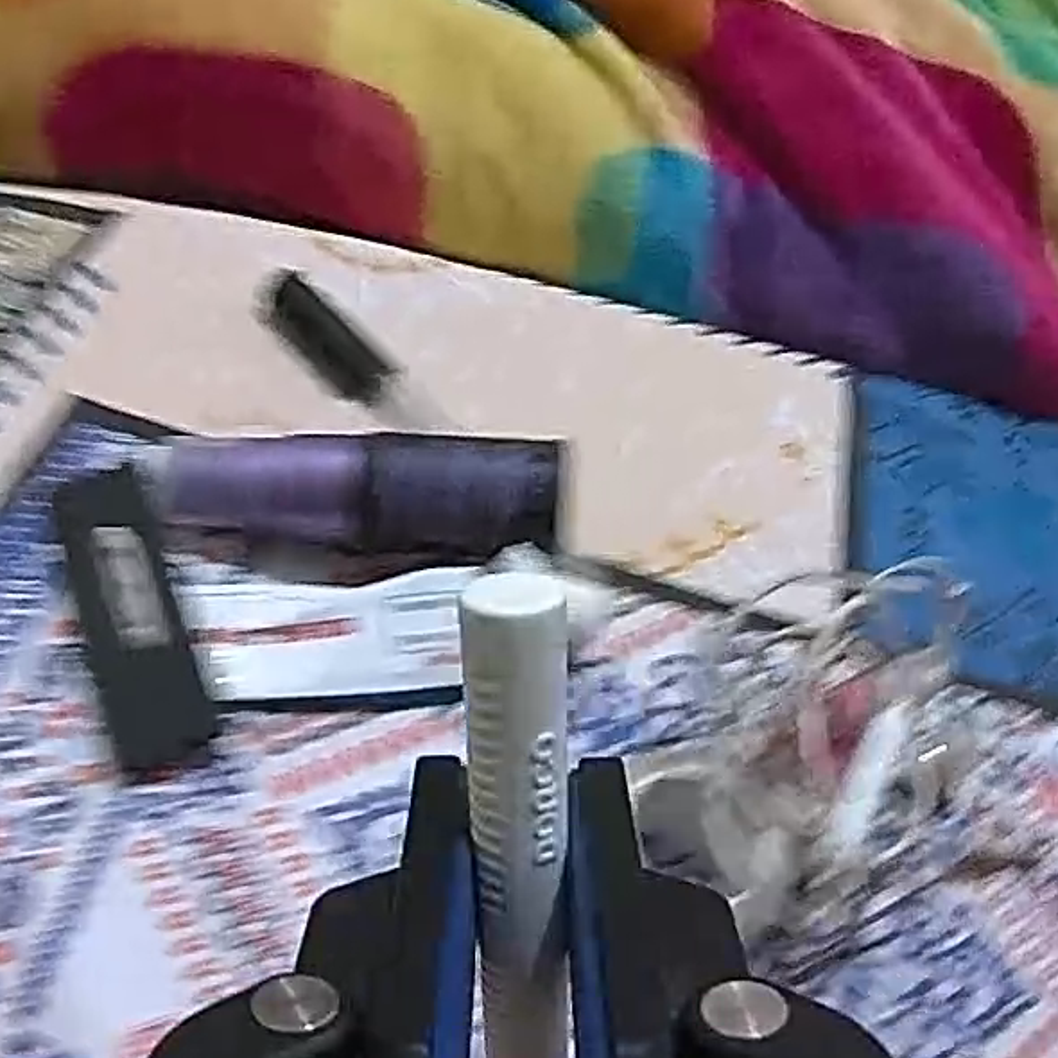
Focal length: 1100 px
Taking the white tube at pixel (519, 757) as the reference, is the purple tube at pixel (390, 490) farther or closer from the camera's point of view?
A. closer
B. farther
B.
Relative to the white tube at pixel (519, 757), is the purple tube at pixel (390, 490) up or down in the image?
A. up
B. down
A.
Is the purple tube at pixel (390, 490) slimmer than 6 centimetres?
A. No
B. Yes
B.
